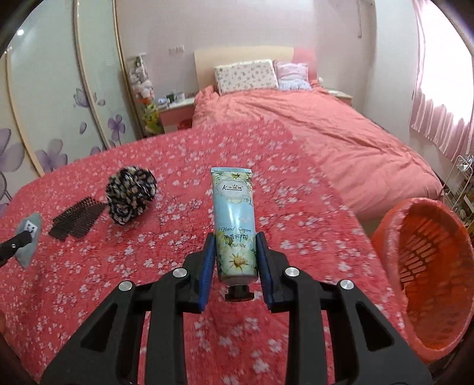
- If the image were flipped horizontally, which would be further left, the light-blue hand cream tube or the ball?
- The light-blue hand cream tube.
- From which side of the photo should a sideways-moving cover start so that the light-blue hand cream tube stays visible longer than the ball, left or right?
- Left.
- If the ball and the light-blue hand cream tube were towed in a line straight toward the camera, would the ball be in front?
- No.
